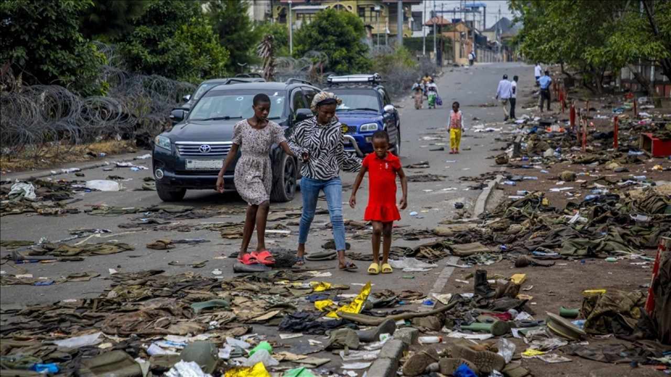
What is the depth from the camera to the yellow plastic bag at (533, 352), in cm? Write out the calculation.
Opposite edges: (521, 352), (546, 352)
Real size across the line of sight ≈ 17.5 cm
Apparent size = 546 - 521 = 25 px
Focal length ≈ 820 px
Distance = focal length * real size / apparent size = 820 * 17.5 / 25 = 574.0 cm
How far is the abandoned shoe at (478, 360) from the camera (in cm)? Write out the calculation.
Opposite edges: (450, 353), (504, 365)
Real size across the line of sight ≈ 36.7 cm
Apparent size = sqrt((504 - 450)^2 + (365 - 353)^2) = 55 px
Distance = focal length * real size / apparent size = 820 * 36.7 / 55 = 547.2 cm
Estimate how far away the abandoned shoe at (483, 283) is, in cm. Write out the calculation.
Opposite edges: (484, 269), (484, 298)
Real size across the line of sight ≈ 25.5 cm
Apparent size = 298 - 269 = 29 px
Distance = focal length * real size / apparent size = 820 * 25.5 / 29 = 721.0 cm
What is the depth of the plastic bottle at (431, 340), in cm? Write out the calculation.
Opposite edges: (417, 339), (442, 339)
Real size across the line of sight ≈ 18.0 cm
Apparent size = 442 - 417 = 25 px
Distance = focal length * real size / apparent size = 820 * 18.0 / 25 = 590.4 cm
